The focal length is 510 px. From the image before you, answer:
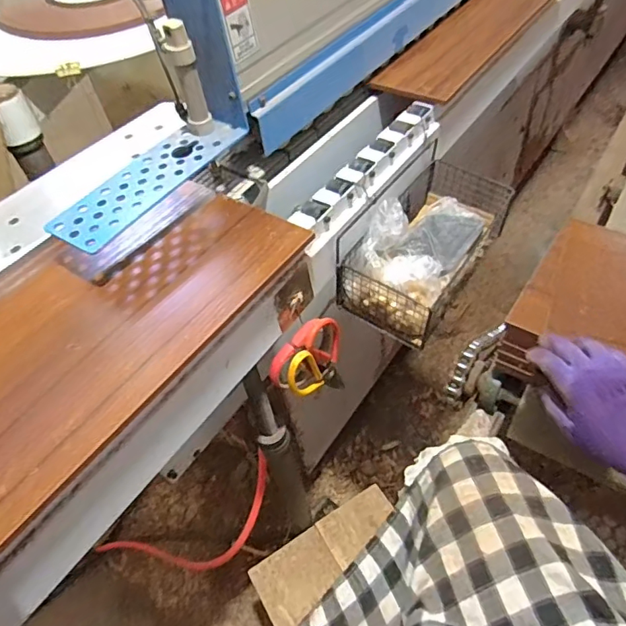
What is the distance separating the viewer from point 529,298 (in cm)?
63.6

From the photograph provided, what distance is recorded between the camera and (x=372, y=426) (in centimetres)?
144.9

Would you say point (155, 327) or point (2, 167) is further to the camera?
point (2, 167)

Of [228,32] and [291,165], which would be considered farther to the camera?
[291,165]

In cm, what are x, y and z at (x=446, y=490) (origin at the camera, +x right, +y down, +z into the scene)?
(15.3, 20.4, 57.7)

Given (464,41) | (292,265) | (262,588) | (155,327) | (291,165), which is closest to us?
(155,327)

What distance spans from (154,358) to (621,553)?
4.161 ft

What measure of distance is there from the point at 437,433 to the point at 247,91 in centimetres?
109.8

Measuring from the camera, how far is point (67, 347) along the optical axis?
49.5 cm

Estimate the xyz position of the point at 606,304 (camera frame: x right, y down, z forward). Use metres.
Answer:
(0.358, -0.011, 0.599)

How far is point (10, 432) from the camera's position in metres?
0.440

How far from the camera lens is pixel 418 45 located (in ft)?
2.688

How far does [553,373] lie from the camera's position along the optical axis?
0.502 meters

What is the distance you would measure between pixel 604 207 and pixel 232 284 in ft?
2.750

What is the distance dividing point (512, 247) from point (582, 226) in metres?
1.180

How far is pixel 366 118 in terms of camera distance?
78.6 cm

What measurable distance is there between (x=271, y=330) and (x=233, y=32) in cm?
31.3

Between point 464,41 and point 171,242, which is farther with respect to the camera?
point 464,41

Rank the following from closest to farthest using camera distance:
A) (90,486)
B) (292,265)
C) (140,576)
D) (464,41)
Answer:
(90,486)
(292,265)
(464,41)
(140,576)

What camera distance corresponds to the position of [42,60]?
127.7 cm

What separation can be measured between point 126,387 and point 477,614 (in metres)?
0.406

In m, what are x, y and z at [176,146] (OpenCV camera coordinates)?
(-0.154, -0.189, 0.589)

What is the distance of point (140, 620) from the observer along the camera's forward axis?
47.00 inches
